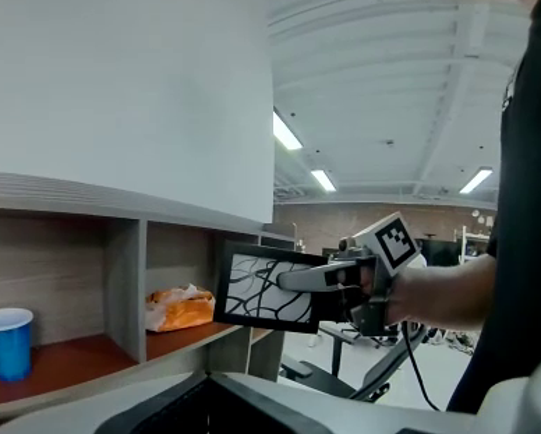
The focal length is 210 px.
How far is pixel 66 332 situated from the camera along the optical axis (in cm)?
19.7

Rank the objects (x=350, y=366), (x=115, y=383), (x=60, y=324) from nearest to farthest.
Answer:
(x=60, y=324), (x=115, y=383), (x=350, y=366)

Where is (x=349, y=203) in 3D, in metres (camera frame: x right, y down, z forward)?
(2.108, -0.408, 5.903)

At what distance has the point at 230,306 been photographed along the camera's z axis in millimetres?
261

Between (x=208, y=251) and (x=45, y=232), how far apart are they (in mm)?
384

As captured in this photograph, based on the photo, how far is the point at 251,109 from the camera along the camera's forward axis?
0.779 meters

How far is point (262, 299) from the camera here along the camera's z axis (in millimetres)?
275

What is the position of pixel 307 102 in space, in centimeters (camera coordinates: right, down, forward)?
(49.6, -140.0, 263.5)

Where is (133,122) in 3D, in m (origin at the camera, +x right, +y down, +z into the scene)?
(-0.249, -0.201, 0.351)

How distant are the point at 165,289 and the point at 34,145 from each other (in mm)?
371

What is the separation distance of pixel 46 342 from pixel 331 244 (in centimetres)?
595.4

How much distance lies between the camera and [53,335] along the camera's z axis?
0.582 ft

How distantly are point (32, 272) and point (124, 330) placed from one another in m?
0.173

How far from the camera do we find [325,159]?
14.174ft

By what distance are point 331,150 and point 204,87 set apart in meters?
3.661

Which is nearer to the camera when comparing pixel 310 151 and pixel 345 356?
pixel 345 356

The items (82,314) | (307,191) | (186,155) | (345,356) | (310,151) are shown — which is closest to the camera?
(82,314)

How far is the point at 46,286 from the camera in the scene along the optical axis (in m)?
0.187

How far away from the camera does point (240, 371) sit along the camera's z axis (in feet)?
1.517

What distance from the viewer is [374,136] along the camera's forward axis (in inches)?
130.00

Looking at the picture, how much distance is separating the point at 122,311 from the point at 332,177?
5.352 m

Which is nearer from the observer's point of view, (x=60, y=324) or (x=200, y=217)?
(x=60, y=324)
